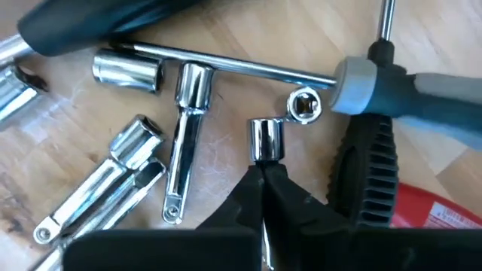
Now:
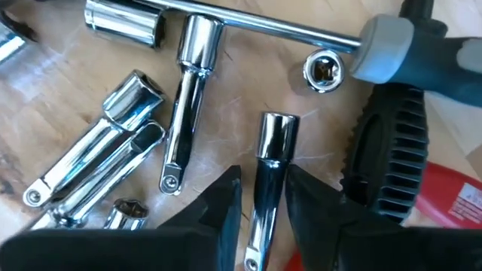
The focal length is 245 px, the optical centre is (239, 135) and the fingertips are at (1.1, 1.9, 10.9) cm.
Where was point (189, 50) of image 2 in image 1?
[185, 93]
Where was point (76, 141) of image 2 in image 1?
[84, 179]
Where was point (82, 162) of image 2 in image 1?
[89, 199]
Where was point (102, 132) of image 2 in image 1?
[108, 171]
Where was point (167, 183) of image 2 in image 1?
[169, 212]
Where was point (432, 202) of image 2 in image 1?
[408, 221]
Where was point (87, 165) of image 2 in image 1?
[94, 201]
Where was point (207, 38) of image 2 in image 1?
[200, 82]
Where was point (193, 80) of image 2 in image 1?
[190, 120]
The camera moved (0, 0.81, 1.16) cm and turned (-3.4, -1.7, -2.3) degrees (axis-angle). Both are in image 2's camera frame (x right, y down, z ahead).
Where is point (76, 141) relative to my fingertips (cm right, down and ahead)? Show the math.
In image 1: (84, 179)
Lens distortion: small
Without the rotation = (84, 179) rotated by (3.4, 1.7, 2.3) degrees = (94, 158)
Parallax in x = 94 - 76 = 18 px
Pixels from centre = 94 - 239 = -145 px
Depth = (focal length * move right - pixels from centre * move ahead) / parallax = (245 * 0 - (-145) * 1.16) / 18 = (0 - (-168.2)) / 18 = 168.2 / 18 = 9.3 cm
Right of the camera = (x - centre x) * depth / focal length = (76 - 239) * 9.3 / 245 = -6.2 cm
Down from the camera = (y - centre y) * depth / focal length = (141 - 135) * 9.3 / 245 = 0.2 cm
Offset = (right, down, depth) - fingertips = (-6.2, 0.2, 9.3) - (1.1, 1.9, 10.9) = (-7.3, -1.7, -1.6) cm
Would closing now pinch that exact spot? no
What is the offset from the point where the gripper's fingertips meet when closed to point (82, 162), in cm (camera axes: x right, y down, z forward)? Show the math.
In image 1: (89, 199)
Lens distortion: small
Without the rotation = (89, 199) rotated by (3.4, 1.7, 2.3) degrees = (99, 177)
Parallax in x = 99 - 82 = 17 px
Pixels from centre = 99 - 239 = -140 px
Depth = (focal length * move right - pixels from centre * move ahead) / parallax = (245 * 0 - (-140) * 1.16) / 17 = (0 - (-162.4)) / 17 = 162.4 / 17 = 9.6 cm
Right of the camera = (x - centre x) * depth / focal length = (82 - 239) * 9.6 / 245 = -6.2 cm
Down from the camera = (y - centre y) * depth / focal length = (162 - 135) * 9.6 / 245 = 1.1 cm
Offset = (right, down, depth) - fingertips = (-6.2, 1.1, 9.6) - (1.1, 1.9, 10.9) = (-7.3, -0.8, -1.3) cm
Would closing now pinch that exact spot? no
